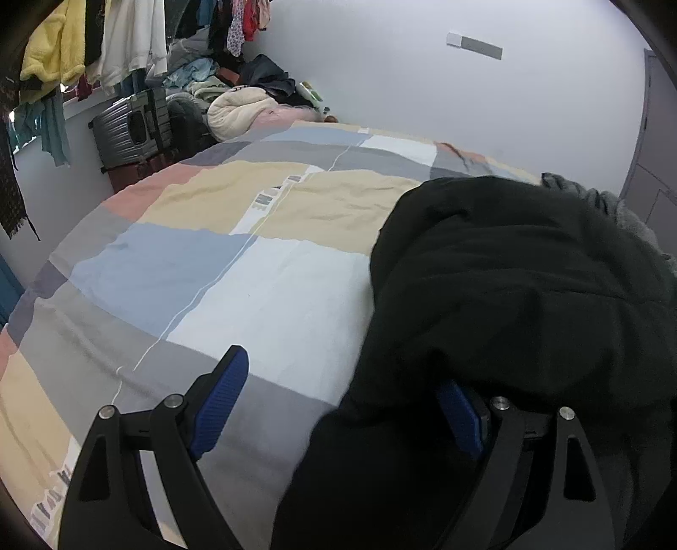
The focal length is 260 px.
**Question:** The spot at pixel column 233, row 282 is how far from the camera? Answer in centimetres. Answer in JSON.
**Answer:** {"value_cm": 24.2}

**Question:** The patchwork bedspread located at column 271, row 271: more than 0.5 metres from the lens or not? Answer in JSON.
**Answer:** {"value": false}

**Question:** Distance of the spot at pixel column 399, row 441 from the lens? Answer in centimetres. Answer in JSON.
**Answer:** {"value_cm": 11.9}

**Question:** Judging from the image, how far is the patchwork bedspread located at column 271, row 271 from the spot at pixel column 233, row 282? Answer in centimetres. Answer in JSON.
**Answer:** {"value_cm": 4.0}

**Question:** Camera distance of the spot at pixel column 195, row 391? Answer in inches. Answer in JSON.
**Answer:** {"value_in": 2.9}

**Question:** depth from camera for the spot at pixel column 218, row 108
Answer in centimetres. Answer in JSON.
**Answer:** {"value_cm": 115.9}

